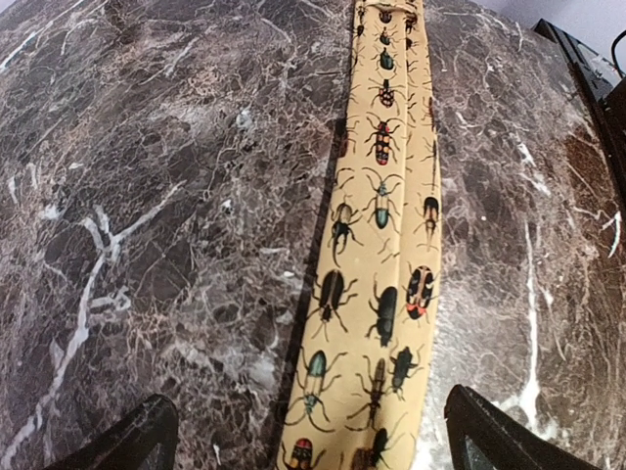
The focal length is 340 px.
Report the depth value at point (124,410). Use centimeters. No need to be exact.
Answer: About 11 cm.
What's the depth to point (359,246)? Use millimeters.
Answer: About 142 mm.
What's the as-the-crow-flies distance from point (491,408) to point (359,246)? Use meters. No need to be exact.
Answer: About 0.09 m.
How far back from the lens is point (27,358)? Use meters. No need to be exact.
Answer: About 0.11 m.
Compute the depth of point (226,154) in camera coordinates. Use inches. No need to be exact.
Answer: About 7 in.
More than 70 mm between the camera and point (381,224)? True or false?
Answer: True.
